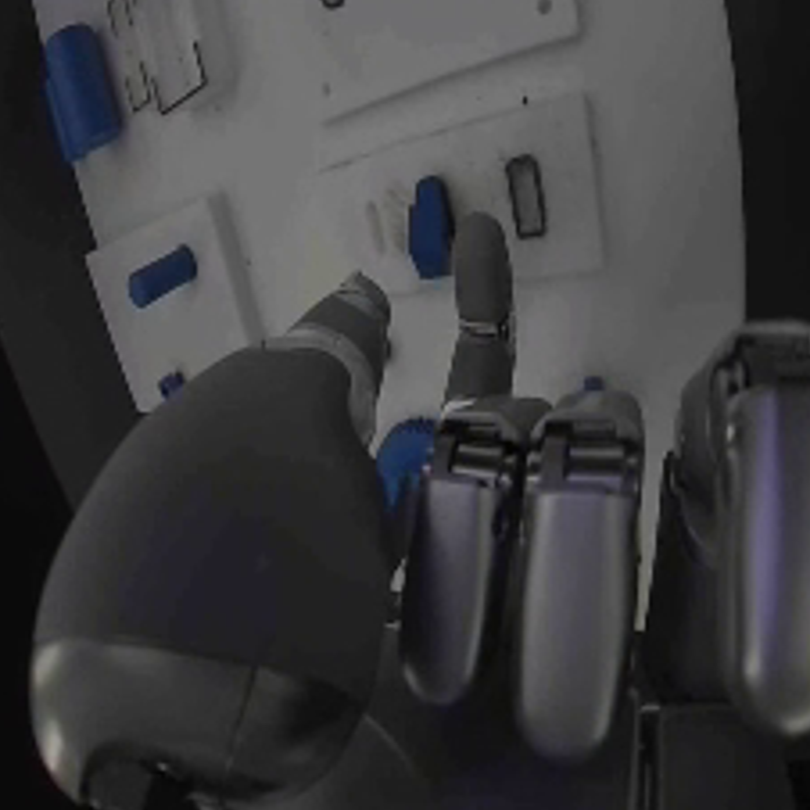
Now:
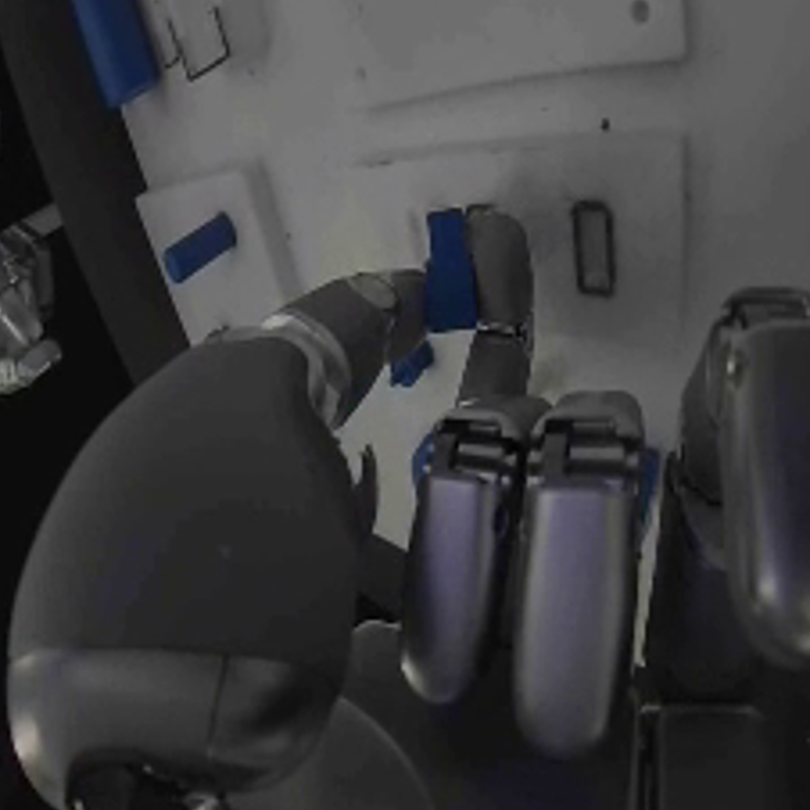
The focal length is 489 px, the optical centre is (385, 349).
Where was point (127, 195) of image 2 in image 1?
[75, 254]
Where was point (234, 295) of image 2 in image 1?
[193, 327]
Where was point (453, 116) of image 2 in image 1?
[402, 117]
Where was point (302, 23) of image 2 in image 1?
[269, 58]
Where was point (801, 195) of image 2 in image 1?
[678, 121]
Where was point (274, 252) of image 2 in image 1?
[234, 277]
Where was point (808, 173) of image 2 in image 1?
[680, 104]
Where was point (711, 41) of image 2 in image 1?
[598, 23]
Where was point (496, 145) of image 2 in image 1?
[440, 131]
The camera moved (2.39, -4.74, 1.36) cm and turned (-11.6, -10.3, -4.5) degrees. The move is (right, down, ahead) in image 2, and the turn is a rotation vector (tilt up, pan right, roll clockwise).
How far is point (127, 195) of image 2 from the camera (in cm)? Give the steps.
Match in image 1: (75, 254)
Lens distortion: too large to triangulate
Depth by eye ≈ 35.9 cm
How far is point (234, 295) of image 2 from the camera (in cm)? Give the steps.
Match in image 1: (193, 327)
Lens distortion: too large to triangulate
Depth by eye ≈ 26.6 cm
